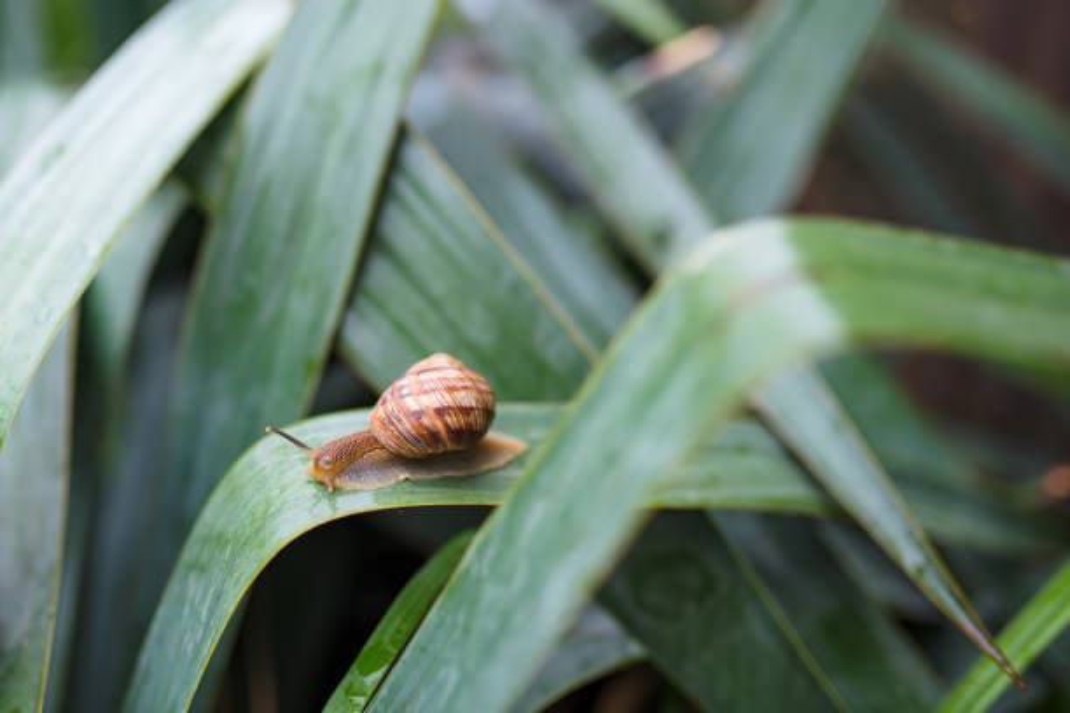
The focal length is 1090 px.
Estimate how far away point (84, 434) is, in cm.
31.9
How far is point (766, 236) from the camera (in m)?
0.174
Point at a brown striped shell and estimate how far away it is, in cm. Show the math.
Location: (434, 409)
Endpoints: (371, 430), (490, 388)
Span in the image = √((490 - 371)² + (430 - 388)²) = 126 px
Actual span ≈ 3.0 cm
Depth = focal length × actual span / span in the image = 1090 × 3.0 / 126 = 26.0 cm
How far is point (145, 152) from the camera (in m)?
0.268
